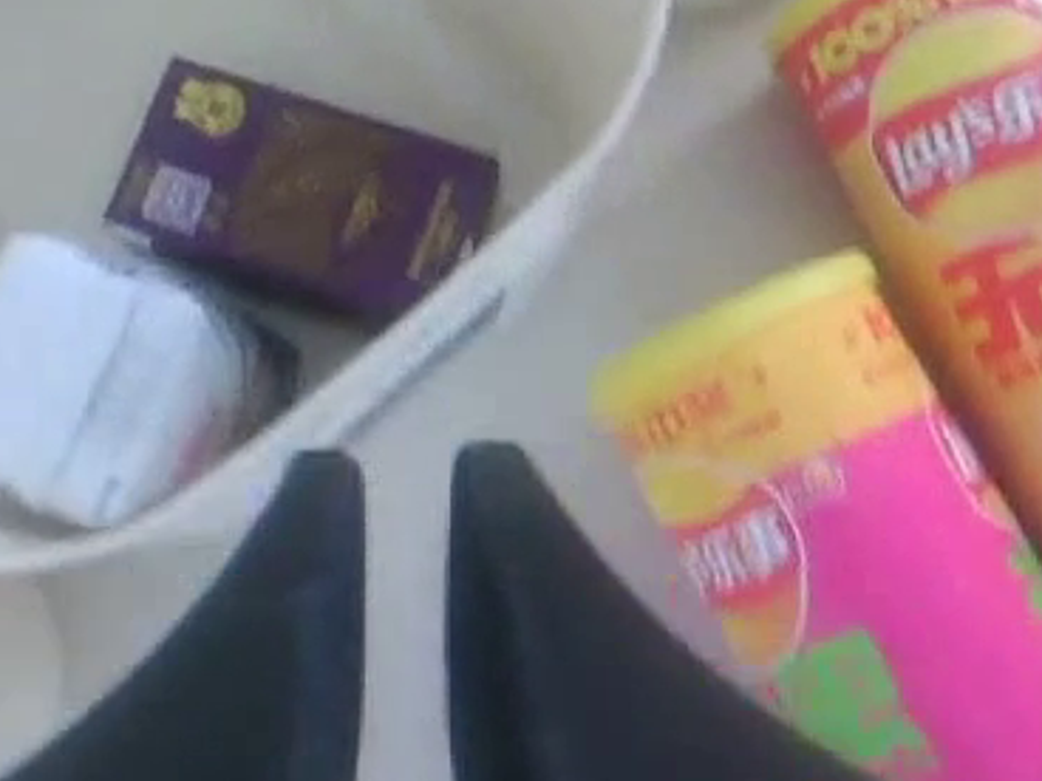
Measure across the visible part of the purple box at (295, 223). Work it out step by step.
Actual size ≈ 4.7 cm
Edges: (274, 292), (332, 108)
Apparent size = √((332 − 274)² + (292 − 108)²) = 193 px
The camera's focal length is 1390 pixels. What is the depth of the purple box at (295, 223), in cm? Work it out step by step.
Depth = focal length × actual size / apparent size = 1390 × 4.7 / 193 = 33.8 cm
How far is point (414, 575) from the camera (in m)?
0.343
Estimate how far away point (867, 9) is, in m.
0.306
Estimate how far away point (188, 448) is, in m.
0.270
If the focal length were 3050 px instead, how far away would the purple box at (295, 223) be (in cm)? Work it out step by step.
Depth = focal length × actual size / apparent size = 3050 × 4.7 / 193 = 74.3 cm
